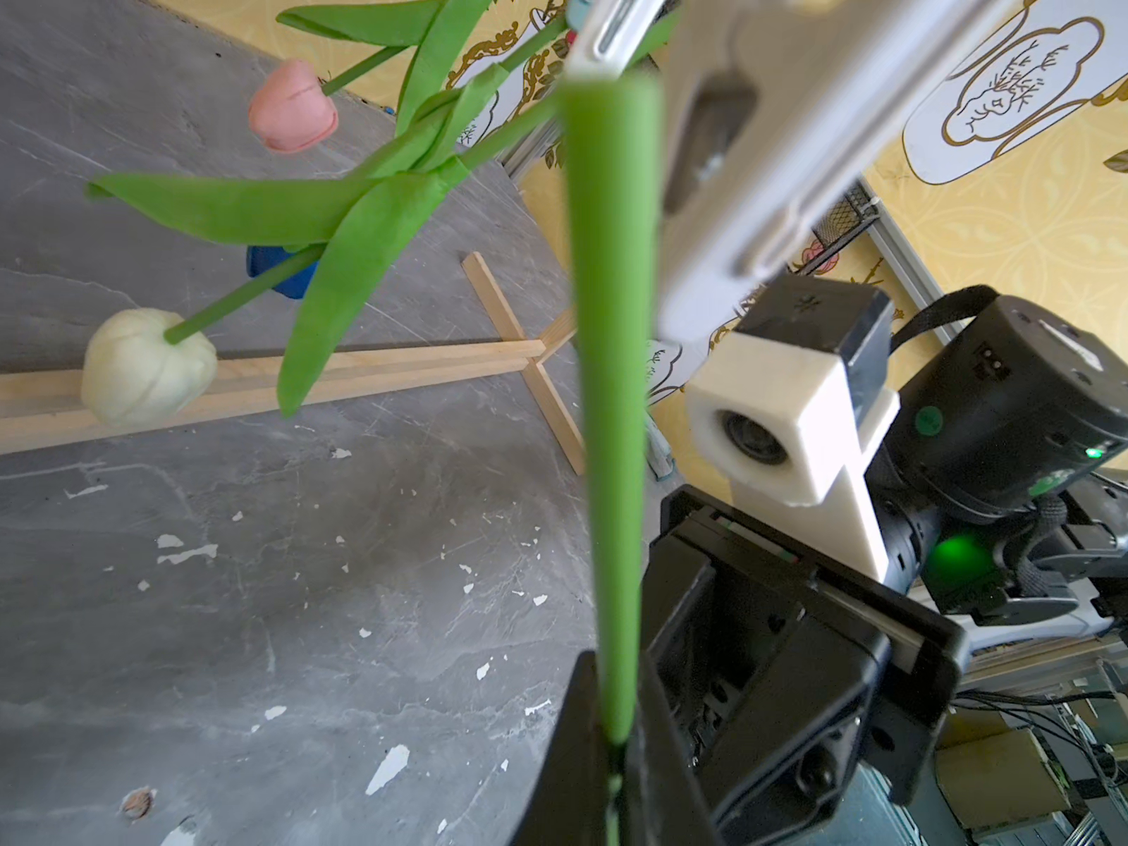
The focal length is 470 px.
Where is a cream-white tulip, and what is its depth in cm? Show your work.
Location: (143, 377)
Edges: (149, 309), (149, 423)
Apparent size = 423 − 309 = 114 px
Actual size ≈ 4.2 cm
Depth = focal length × actual size ÷ apparent size = 470 × 4.2 ÷ 114 = 17.3 cm
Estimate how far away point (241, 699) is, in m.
0.226
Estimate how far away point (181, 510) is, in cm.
24.4
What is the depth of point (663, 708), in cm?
7.6
